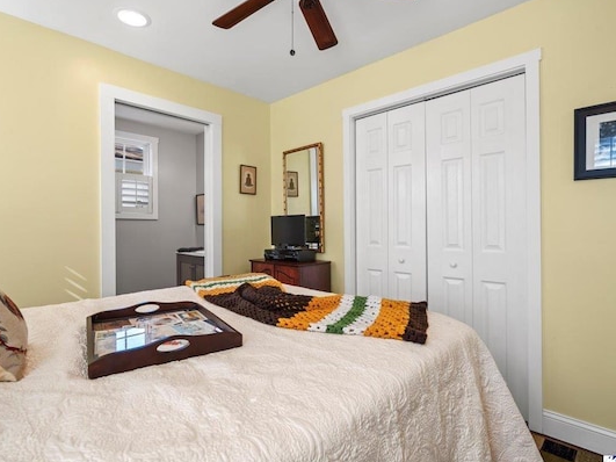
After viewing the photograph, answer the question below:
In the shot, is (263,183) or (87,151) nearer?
(87,151)

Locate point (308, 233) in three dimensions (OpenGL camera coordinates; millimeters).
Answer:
(1, -30, -3203)

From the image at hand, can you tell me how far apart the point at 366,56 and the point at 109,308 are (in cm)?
255

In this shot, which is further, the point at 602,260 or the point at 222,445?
the point at 602,260

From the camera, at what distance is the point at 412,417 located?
0.90 metres

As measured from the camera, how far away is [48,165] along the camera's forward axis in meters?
2.33

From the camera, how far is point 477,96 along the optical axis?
2.30m

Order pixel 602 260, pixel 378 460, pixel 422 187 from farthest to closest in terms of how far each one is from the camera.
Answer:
pixel 422 187, pixel 602 260, pixel 378 460

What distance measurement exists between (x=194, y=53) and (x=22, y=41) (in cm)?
109

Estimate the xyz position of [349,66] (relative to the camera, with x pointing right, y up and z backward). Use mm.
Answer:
(364, 1423, -2890)

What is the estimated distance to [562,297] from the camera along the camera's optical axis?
192cm

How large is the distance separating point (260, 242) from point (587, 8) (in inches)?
121

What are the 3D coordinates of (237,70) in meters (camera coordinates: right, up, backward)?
(-0.62, 1.42, -2.95)

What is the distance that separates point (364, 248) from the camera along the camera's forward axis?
117 inches

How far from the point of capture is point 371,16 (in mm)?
2204

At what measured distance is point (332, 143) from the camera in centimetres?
313

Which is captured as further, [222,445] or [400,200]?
[400,200]

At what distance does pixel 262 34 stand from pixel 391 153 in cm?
133

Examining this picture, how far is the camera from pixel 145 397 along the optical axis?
29.5 inches

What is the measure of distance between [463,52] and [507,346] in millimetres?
2022

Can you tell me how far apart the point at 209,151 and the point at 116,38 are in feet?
3.63

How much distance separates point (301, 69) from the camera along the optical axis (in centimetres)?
294

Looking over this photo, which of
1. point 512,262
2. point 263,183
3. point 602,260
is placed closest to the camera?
point 602,260
